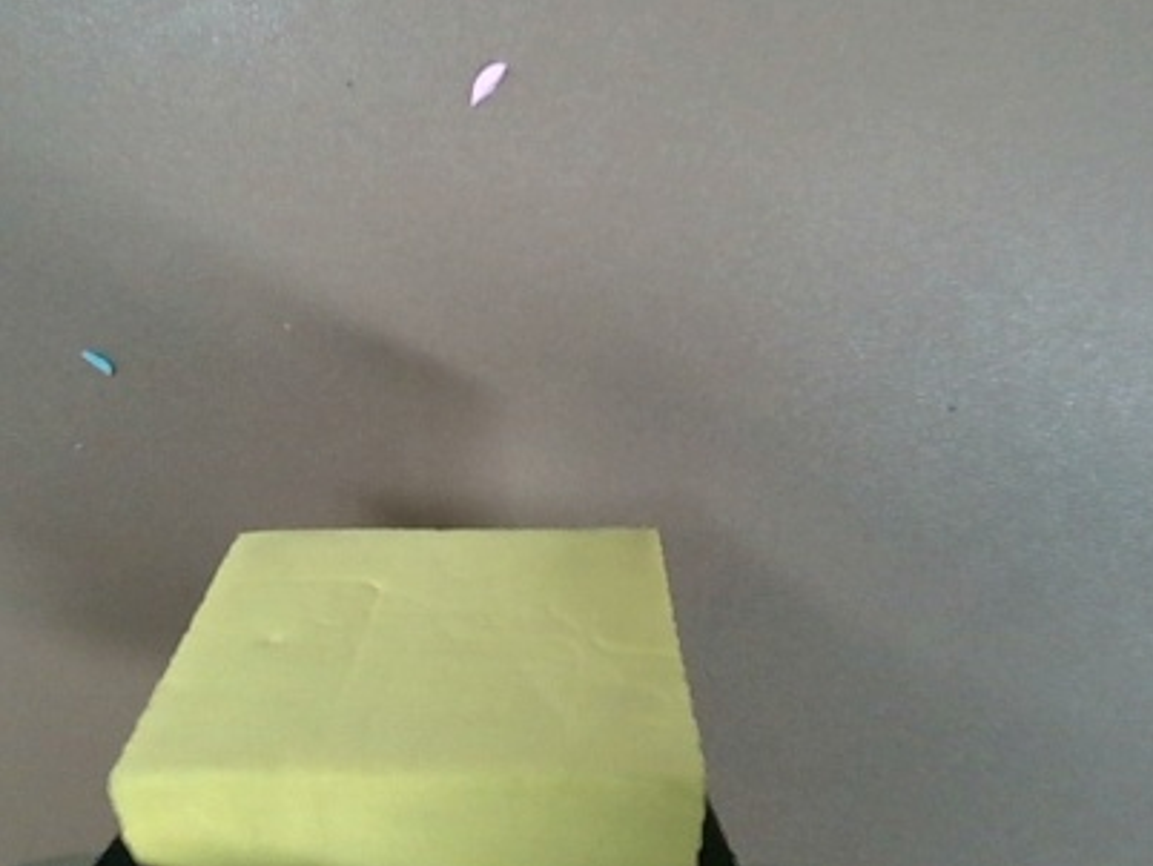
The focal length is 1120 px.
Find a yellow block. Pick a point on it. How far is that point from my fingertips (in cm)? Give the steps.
Where the fingertips would meet: pixel (438, 836), depth ≈ 16.4 cm
Yellow block: pixel (405, 784), depth ≈ 11.3 cm
Ahead = object depth − fingertip depth = 11.3 − 16.4 = -5.1 cm
Right of the fingertips ≈ 0.0 cm
Down from the fingertips ≈ -2.5 cm
Straight-line distance = √(ahead² + right² + down²) = √((-5.1)² + 0.0² + (-2.5)²) = 5.7 cm
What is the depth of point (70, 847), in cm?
24.4
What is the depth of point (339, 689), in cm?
12.9
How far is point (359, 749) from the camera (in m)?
0.12
